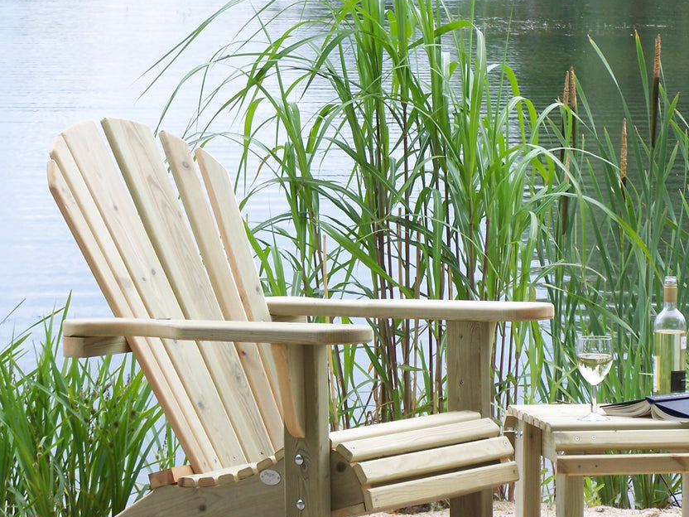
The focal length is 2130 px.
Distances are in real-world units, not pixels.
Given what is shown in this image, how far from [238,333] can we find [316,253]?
191cm

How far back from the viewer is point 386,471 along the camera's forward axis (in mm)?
3584

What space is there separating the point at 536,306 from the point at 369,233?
106 cm

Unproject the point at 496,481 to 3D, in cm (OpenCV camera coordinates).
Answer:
(28, 40, 386)

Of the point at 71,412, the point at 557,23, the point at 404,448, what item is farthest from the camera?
the point at 557,23

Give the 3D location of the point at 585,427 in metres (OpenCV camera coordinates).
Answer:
(0.45, 0.32, 3.96)

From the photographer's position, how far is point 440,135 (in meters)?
4.93

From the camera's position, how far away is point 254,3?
28.2m

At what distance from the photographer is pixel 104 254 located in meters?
4.12

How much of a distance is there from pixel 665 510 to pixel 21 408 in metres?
1.51

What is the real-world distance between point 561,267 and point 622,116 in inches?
466

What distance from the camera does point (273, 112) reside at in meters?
15.9

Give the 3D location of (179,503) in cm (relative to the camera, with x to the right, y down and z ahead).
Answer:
(-29, 44, 381)

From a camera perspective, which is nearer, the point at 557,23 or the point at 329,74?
the point at 329,74

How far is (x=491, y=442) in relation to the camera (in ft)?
12.8

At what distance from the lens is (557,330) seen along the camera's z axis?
544 cm

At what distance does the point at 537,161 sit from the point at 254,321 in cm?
148

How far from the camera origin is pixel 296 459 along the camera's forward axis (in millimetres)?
3597

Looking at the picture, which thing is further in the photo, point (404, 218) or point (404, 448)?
point (404, 218)

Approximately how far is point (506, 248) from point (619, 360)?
0.48 meters

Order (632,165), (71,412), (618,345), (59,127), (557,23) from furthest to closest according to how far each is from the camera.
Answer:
(557,23), (59,127), (632,165), (618,345), (71,412)

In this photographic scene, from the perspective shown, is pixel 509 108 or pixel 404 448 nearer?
pixel 404 448

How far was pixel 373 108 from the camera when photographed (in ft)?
16.4
